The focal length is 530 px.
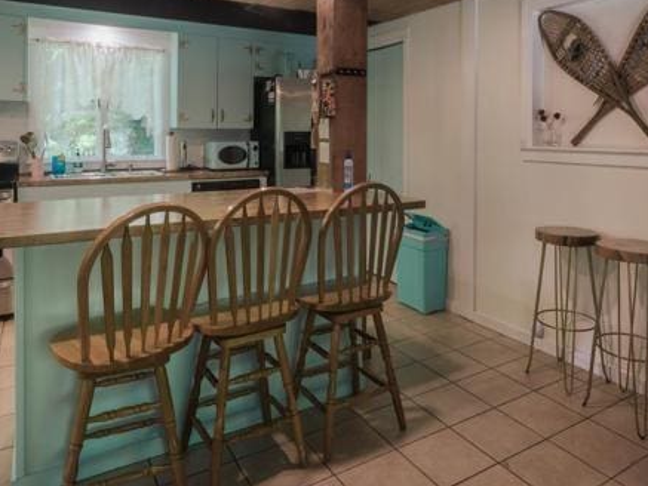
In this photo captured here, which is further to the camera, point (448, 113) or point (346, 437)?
point (448, 113)

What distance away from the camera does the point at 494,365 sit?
3.14 meters

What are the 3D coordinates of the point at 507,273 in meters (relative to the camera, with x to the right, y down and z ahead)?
(1.22, 0.20, 3.57)

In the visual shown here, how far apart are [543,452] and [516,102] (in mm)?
2087

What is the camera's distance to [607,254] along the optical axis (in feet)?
8.31

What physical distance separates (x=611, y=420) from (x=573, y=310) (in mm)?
710

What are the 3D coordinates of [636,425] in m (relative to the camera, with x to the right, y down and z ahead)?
(1.41, 0.82, 2.47)

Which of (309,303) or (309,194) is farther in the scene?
(309,194)

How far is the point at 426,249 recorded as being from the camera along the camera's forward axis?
3.93 meters

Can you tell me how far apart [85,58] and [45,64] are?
1.05 ft

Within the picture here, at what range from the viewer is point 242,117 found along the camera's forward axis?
490 centimetres

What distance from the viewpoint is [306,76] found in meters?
4.85

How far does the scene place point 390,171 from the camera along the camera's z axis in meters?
4.70

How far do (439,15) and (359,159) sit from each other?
156 centimetres

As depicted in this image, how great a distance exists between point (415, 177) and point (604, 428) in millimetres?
2319

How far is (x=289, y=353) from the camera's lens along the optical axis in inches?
99.0

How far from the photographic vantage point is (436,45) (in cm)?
390

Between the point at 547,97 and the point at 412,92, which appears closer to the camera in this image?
the point at 547,97

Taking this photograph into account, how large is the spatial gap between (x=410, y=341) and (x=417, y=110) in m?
1.83

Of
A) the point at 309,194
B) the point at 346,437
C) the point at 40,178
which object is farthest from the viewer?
the point at 40,178

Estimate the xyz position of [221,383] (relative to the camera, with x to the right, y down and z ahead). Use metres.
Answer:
(-0.37, 0.50, 1.92)

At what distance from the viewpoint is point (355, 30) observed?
2913mm

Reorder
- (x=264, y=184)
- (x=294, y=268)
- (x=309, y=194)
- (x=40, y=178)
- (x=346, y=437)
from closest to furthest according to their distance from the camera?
(x=294, y=268)
(x=346, y=437)
(x=309, y=194)
(x=40, y=178)
(x=264, y=184)
